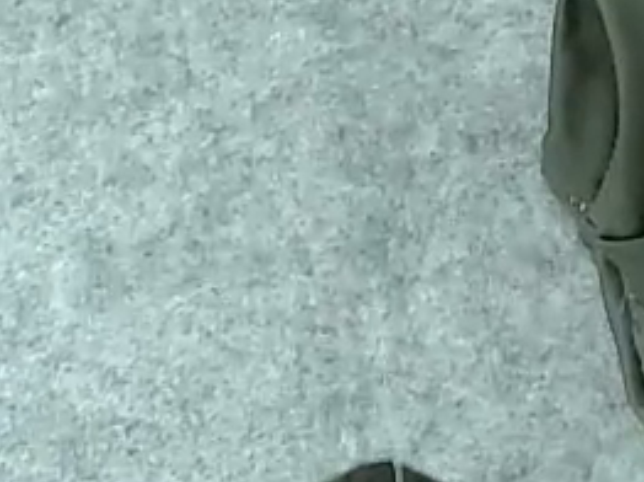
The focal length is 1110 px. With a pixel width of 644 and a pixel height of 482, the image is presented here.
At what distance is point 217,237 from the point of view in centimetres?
27.2

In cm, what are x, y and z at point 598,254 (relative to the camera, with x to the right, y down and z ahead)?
(6.1, 0.3, 24.0)

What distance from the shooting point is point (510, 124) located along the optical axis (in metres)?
0.26

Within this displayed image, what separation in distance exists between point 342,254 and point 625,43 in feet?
0.28

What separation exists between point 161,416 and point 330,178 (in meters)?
0.07

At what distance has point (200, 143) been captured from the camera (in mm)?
275

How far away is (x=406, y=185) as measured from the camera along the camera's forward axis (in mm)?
261

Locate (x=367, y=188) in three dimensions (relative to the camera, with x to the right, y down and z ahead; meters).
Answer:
(0.011, -0.012, 0.263)

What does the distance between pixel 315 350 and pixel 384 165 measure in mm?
46

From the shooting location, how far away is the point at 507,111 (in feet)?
0.84

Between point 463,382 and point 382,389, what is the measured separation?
1.9 cm

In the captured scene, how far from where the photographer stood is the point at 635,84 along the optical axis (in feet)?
0.70

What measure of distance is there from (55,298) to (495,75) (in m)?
0.12

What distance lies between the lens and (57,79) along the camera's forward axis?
0.29 metres

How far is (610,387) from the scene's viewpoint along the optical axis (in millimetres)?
245

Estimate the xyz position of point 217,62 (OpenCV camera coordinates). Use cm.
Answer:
(-2.5, -4.3, 27.6)

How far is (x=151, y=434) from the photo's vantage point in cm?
27.4

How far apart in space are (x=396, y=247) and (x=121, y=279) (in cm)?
6.9
